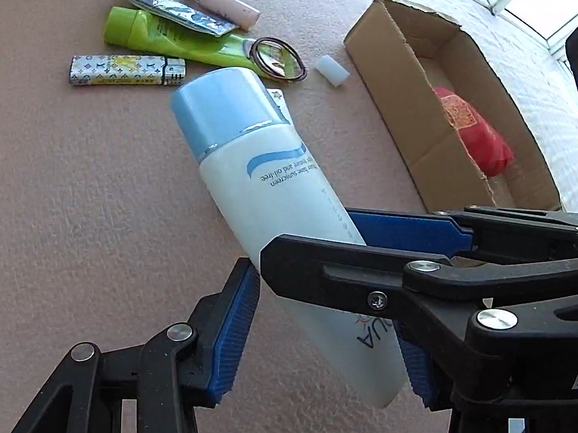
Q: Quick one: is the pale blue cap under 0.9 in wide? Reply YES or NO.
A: NO
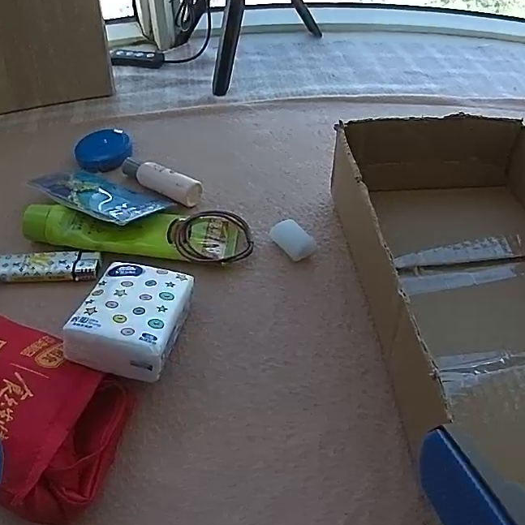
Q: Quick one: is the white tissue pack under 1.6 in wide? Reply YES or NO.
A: NO
